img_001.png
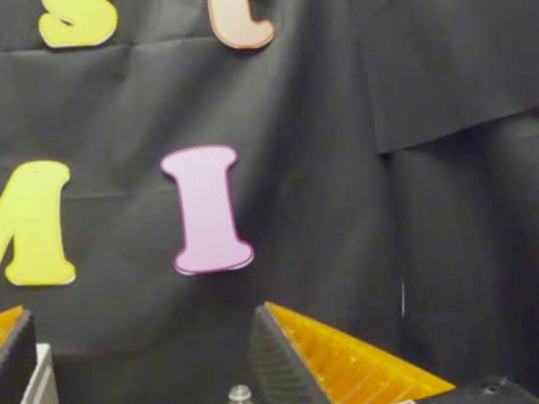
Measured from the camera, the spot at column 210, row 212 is 92.4 cm away.
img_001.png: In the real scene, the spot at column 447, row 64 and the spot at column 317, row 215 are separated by 47.8 cm, point to point.
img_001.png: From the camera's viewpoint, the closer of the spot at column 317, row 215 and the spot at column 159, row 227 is the spot at column 159, row 227.
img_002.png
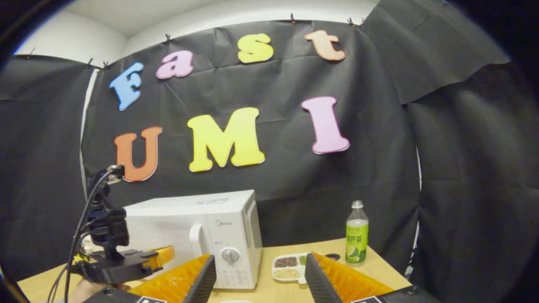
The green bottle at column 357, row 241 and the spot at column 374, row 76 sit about 91.7 cm from each other.
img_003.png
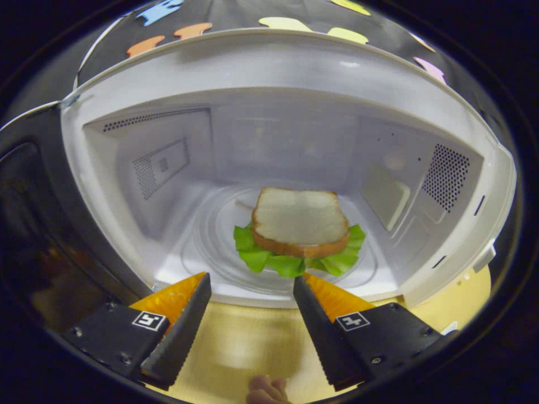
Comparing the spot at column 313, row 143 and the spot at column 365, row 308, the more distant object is the spot at column 313, row 143.
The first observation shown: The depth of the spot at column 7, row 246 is 79.1 cm.
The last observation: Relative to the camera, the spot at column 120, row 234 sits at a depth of 10.2 cm.
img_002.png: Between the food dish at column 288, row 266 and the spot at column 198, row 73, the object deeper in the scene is the spot at column 198, row 73.
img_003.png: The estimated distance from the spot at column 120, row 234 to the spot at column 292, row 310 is 19.7 cm.
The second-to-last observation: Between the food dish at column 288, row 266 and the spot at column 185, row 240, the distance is 30.5 cm.
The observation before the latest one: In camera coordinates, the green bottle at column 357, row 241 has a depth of 41.8 cm.
